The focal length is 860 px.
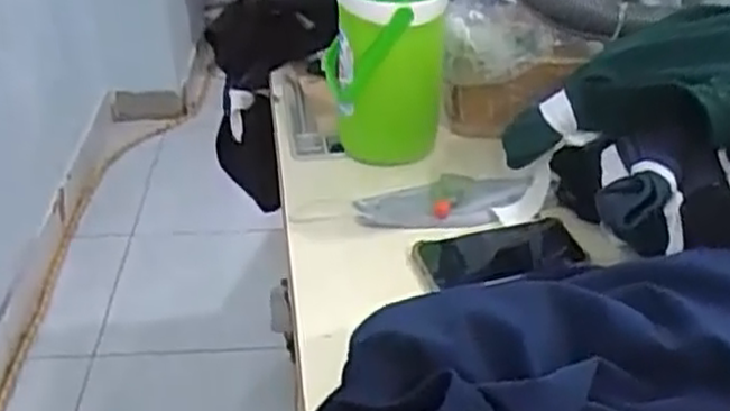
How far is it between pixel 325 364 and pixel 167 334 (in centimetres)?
112.2

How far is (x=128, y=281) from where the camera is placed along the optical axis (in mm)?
1902

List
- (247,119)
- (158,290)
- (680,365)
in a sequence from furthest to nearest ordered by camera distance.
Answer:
(158,290) > (247,119) > (680,365)

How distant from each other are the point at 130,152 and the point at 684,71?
71.77 inches

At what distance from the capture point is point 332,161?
922mm

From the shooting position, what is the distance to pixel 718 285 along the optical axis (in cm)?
61.2

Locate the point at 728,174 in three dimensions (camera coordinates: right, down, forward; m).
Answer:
(0.302, -0.025, 0.699)

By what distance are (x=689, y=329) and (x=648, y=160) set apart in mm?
195

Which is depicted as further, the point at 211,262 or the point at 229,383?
the point at 211,262

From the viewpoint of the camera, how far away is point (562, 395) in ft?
1.732

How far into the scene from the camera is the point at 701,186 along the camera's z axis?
71.1cm

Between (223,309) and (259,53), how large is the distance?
2.566 feet

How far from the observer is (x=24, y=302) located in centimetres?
176.0

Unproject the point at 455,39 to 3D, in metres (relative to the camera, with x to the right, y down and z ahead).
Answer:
(0.099, -0.180, 0.925)

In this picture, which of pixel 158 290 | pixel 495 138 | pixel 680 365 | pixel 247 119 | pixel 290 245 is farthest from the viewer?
pixel 158 290

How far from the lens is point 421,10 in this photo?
2.728 ft

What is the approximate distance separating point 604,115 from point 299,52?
473 mm

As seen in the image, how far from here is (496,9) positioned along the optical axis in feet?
3.250

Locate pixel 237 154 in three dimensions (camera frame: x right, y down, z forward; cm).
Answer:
(-16.4, -6.6, 111.3)

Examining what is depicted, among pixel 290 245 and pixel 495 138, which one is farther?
pixel 495 138

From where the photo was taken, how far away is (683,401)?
54.0 cm

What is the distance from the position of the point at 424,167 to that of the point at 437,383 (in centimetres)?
43.6

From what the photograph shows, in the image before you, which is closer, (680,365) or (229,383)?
(680,365)
